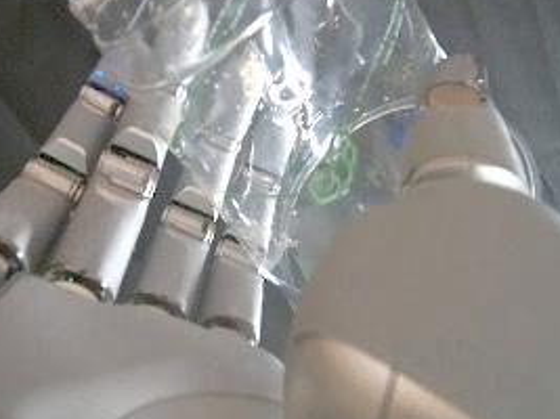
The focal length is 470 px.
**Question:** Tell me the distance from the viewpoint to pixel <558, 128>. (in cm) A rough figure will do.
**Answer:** 71

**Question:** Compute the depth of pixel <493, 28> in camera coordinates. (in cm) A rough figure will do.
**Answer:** 63

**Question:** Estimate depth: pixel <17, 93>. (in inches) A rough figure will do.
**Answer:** 16

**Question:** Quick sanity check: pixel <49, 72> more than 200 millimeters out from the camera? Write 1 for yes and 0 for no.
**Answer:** 1

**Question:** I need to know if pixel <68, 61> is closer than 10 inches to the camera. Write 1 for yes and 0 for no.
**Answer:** 0

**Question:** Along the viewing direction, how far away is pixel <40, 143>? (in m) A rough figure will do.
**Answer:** 0.42

